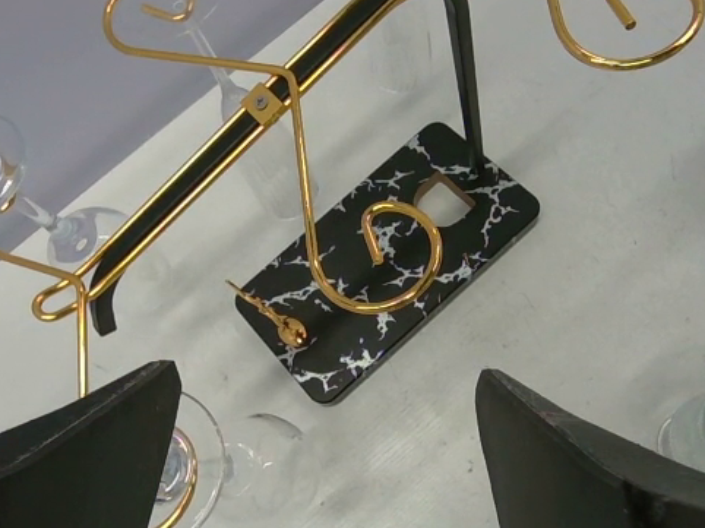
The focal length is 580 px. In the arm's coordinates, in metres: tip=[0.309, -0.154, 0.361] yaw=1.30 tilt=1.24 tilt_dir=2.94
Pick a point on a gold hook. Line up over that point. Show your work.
Gold hook: pixel (562, 29)
Where the gripper would land: (429, 476)
Error right in the picture ≈ 0.085 m
Error up in the picture ≈ 0.162 m
Picture right, in the arm's axes = (cos(yaw), sin(yaw)) = (cos(1.30), sin(1.30)) = (0.267, 0.964)
Picture up, in the arm's axes = (-sin(yaw), cos(yaw)) = (-0.964, 0.267)
Move = error right × picture right + error up × picture up = 0.085 × (0.267, 0.964) + 0.162 × (-0.964, 0.267) = (-0.133, 0.125) m
Goal = tip + move = (0.309, -0.154) + (-0.133, 0.125) = (0.176, -0.029) m
Distance to move = √((-0.133)² + 0.125²) = 0.183 m
Lined up before moving (within 0.02 m)? 0.183 ≥ 0.02, so no
